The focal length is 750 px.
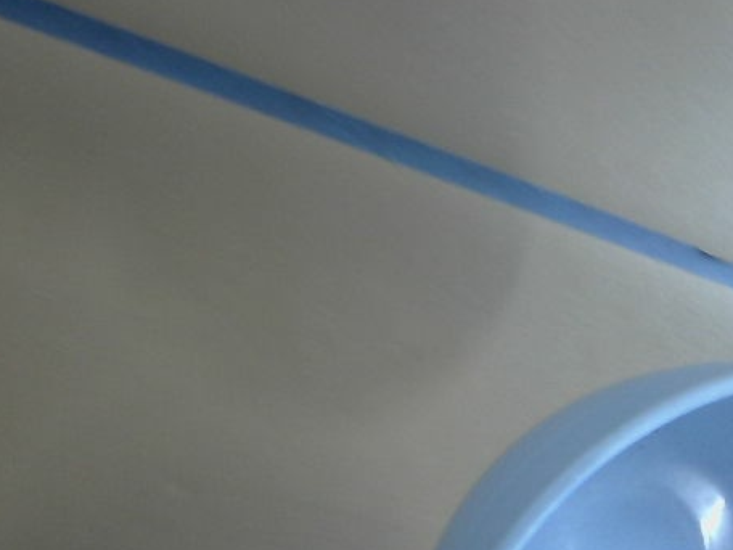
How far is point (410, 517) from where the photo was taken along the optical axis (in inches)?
11.01

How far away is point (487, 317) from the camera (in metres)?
0.277

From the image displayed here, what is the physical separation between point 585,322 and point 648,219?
0.046 meters

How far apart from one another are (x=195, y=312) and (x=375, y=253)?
65 millimetres

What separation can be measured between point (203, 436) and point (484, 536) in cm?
12.4

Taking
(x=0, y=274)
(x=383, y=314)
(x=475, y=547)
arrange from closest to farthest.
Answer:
(x=475, y=547) → (x=0, y=274) → (x=383, y=314)

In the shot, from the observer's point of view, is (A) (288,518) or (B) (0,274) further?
(A) (288,518)

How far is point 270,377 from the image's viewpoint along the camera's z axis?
0.852 feet

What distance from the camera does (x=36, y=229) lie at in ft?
0.770

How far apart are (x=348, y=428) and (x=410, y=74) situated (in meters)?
0.127

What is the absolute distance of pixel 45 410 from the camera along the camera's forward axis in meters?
0.243

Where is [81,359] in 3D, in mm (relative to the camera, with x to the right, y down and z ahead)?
(-94, 28, 244)

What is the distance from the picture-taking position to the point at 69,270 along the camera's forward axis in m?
0.239

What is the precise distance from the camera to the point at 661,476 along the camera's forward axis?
198 millimetres

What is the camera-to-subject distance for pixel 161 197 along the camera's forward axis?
243 mm

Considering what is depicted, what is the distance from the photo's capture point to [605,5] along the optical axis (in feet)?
0.890

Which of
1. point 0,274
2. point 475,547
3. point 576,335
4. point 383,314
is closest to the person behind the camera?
point 475,547

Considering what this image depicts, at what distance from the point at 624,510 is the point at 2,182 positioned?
0.205 meters

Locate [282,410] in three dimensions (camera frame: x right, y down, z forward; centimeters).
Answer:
(-3.0, 4.8, 26.2)

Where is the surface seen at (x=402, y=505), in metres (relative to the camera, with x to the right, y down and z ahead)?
(0.013, 0.086, 0.278)

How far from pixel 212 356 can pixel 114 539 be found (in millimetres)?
71

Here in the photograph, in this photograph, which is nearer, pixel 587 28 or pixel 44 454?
pixel 44 454

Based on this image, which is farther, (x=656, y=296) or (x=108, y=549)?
(x=656, y=296)
